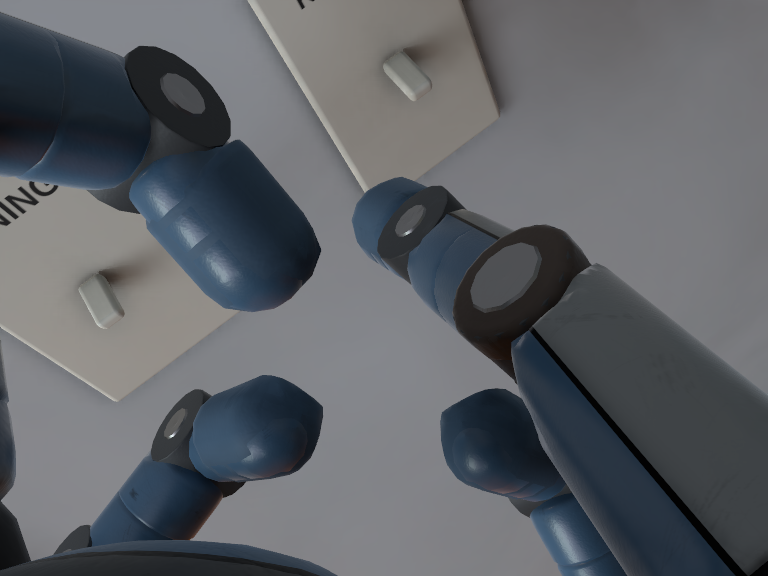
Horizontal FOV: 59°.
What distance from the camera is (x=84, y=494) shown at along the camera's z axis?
31.9 cm

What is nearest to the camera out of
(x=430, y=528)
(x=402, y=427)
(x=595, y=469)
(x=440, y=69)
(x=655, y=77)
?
(x=595, y=469)

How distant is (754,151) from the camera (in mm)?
419

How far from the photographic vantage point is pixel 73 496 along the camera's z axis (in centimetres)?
31.7

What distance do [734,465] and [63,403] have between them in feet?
0.917

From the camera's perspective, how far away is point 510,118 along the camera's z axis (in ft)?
1.011

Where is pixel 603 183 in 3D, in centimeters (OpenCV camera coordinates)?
(11.9, -5.7, 36.7)

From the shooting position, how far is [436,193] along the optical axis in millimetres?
139

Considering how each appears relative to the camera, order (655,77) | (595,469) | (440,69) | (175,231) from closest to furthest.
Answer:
(595,469) < (175,231) < (440,69) < (655,77)

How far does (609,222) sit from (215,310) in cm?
23.2

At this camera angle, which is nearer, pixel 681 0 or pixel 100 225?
pixel 100 225

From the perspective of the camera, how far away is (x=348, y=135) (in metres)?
0.266

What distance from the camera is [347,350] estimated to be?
13.70 inches

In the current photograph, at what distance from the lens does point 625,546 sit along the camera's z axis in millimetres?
67

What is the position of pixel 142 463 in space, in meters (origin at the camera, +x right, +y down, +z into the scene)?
(-0.057, 0.042, 0.160)

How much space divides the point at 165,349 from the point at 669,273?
0.335 m

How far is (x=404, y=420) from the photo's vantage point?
16.12 inches

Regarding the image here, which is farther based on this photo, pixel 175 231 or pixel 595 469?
pixel 175 231

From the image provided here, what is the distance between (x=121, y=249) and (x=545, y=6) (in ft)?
0.644

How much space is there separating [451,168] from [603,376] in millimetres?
242

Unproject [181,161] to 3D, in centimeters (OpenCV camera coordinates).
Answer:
(-3.1, -2.0, 10.5)

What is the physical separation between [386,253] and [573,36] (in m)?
0.207

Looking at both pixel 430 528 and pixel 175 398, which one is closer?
pixel 175 398
